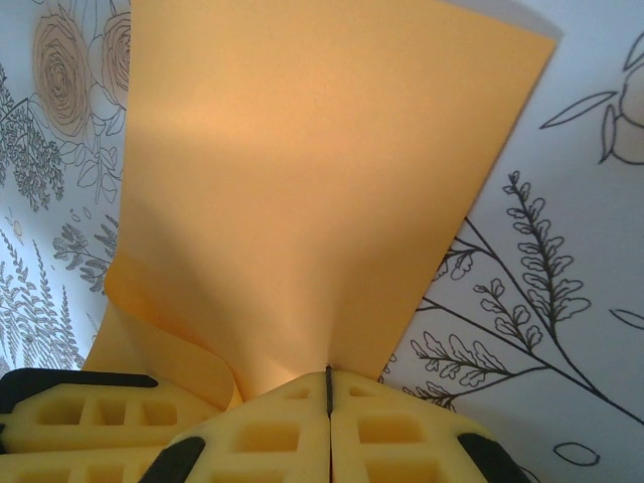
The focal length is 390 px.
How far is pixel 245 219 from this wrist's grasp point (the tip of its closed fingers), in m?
0.046

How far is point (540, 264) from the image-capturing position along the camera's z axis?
6.3 centimetres

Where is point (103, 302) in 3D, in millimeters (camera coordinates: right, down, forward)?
(-87, 24, 152)

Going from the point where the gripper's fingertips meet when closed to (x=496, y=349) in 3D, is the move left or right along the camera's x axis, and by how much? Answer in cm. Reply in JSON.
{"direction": "right", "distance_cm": 3.0}

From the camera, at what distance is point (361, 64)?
0.071m

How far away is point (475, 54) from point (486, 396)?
0.197 ft

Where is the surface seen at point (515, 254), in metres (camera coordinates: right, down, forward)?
(0.032, 0.002, 0.065)

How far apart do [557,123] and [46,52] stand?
6.23 inches

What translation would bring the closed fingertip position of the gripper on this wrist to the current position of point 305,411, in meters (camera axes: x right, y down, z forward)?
(-0.005, -0.005, -0.022)

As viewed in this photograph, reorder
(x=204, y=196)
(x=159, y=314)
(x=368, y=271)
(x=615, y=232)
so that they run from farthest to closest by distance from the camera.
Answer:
(x=159, y=314) > (x=204, y=196) > (x=368, y=271) > (x=615, y=232)

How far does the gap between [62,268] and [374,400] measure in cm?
15.3

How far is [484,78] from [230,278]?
74 millimetres

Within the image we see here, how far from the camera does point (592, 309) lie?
6.0cm

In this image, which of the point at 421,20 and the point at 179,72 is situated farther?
the point at 179,72

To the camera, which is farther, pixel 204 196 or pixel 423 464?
pixel 204 196

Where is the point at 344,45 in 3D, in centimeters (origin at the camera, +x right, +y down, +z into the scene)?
(0.4, -3.6, 7.2)

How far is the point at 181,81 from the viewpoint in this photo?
0.096 m

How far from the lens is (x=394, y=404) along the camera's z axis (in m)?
0.074

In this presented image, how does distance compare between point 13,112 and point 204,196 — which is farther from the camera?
point 13,112

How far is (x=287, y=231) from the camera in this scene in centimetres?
9.0

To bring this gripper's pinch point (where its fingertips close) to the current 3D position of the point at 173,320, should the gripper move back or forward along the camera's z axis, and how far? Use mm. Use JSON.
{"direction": "forward", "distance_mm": 33}

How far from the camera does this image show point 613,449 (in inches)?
2.49

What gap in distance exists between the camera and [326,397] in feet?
0.252

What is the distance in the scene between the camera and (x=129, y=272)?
0.438 feet

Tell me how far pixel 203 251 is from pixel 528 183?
0.080 meters

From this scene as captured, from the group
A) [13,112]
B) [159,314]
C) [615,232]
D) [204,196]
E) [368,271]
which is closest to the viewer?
[615,232]

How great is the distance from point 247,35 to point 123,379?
0.103 meters
